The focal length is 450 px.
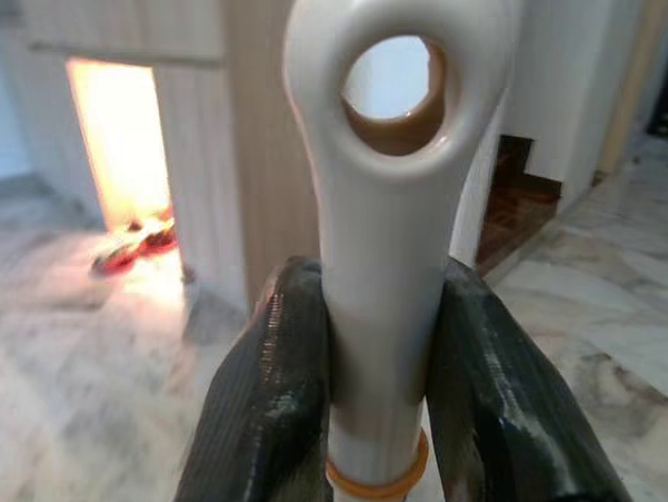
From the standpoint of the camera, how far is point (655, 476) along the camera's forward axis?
0.934 m

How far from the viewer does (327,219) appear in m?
0.069

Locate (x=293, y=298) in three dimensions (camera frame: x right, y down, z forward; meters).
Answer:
(-0.007, 0.008, 0.075)

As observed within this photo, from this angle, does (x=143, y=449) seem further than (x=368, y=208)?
Yes

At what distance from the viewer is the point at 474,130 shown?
0.059 m

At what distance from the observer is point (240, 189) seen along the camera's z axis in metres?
1.141

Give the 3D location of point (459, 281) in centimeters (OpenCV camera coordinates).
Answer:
(2.1, 0.5, 7.6)

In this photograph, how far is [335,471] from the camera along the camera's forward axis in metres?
0.100

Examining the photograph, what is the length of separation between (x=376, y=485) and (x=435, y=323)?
0.046m

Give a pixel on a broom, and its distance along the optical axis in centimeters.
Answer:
(387, 204), 6.1 centimeters

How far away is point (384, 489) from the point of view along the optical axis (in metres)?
0.100

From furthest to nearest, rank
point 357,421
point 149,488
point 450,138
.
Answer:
point 149,488 > point 357,421 > point 450,138

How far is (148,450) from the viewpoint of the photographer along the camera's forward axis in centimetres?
98.9

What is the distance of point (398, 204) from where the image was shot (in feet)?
0.201

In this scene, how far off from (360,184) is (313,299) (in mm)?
23

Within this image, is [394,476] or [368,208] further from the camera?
[394,476]

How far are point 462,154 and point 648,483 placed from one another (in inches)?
46.25
